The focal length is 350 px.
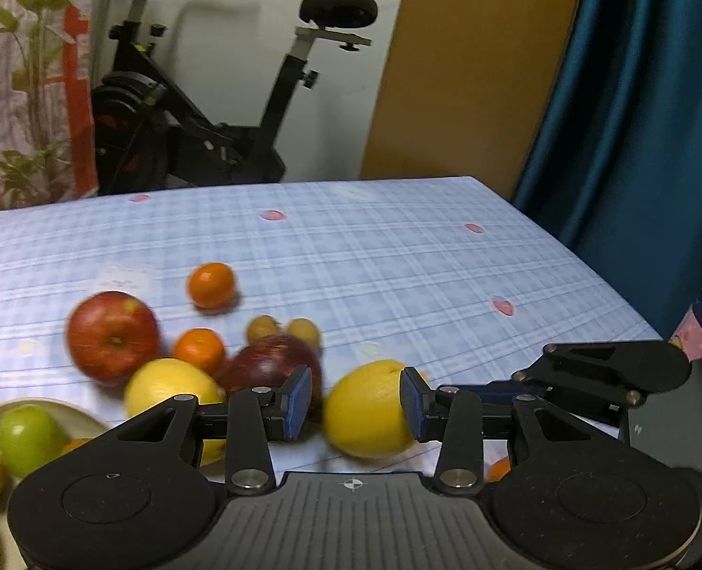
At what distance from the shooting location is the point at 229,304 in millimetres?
281

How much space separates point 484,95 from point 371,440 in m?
0.63

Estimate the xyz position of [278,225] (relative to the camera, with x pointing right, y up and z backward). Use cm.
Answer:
(-8.1, 6.6, -38.4)

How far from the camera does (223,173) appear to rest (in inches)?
40.32

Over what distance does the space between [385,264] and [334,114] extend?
102.6cm

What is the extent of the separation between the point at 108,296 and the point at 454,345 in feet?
0.87

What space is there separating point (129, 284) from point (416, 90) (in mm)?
562

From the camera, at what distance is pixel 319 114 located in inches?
46.71

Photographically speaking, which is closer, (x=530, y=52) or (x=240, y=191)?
(x=240, y=191)

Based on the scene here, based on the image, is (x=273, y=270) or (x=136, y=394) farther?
(x=273, y=270)

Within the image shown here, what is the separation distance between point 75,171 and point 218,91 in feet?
1.98

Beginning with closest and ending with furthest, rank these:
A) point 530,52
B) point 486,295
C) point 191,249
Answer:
point 191,249 < point 486,295 < point 530,52

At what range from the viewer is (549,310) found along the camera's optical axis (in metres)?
0.36

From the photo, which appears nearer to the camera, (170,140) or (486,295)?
(486,295)

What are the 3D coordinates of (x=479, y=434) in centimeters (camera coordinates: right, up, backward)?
(3.0, -3.5, -7.5)

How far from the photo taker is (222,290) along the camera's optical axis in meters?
0.26

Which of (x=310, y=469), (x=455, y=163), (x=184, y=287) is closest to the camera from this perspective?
(x=310, y=469)

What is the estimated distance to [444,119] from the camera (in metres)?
0.60

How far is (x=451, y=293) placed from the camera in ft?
1.14

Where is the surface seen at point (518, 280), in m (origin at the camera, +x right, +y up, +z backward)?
(0.201, 0.006, -0.394)

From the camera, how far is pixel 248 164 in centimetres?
101.6

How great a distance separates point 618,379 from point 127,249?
403mm

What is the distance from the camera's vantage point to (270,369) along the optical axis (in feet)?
0.59
